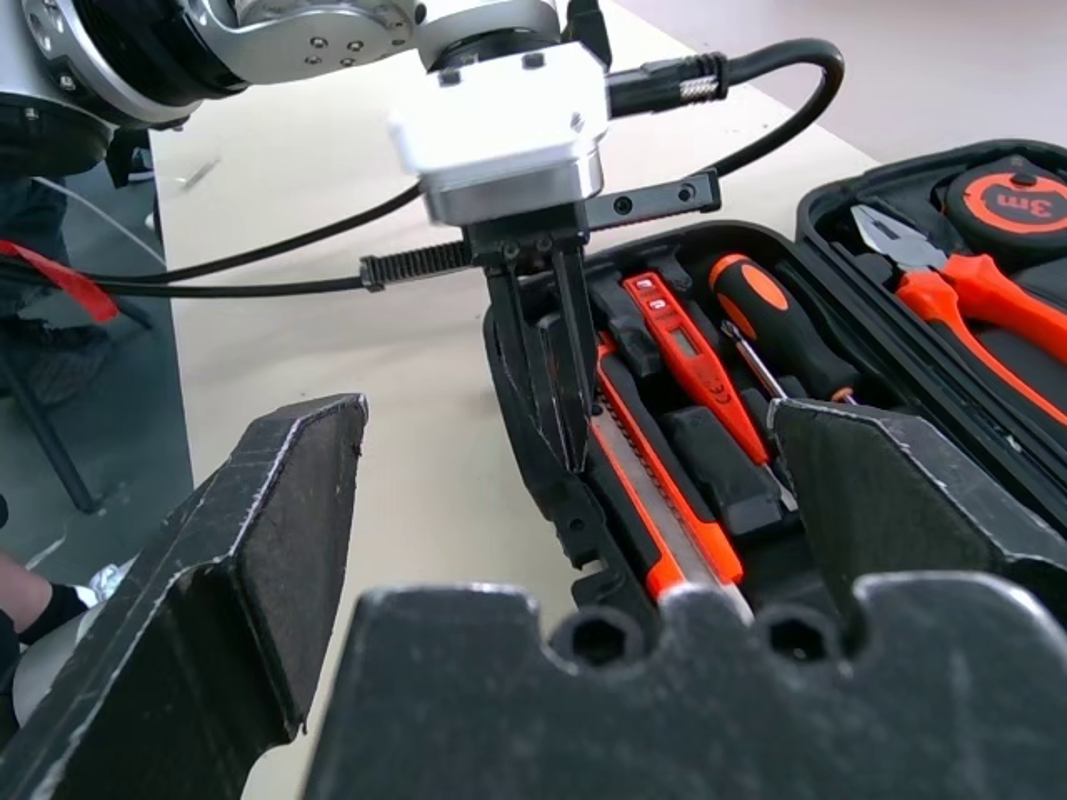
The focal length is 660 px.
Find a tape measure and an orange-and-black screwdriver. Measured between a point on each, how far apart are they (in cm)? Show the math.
Tape measure: pixel (1006, 207), depth ≈ 28.7 cm
Orange-and-black screwdriver: pixel (757, 304), depth ≈ 26.8 cm
Gap across the image ≈ 12.4 cm
Depth gap = 28.7 − 26.8 = 1.9 cm
Total distance = √(gap across the image² + depth gap²) = √(12.4² + 1.9²) = 12.5 cm
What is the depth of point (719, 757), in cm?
4.0
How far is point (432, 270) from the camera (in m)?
0.234
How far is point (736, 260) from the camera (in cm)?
28.8
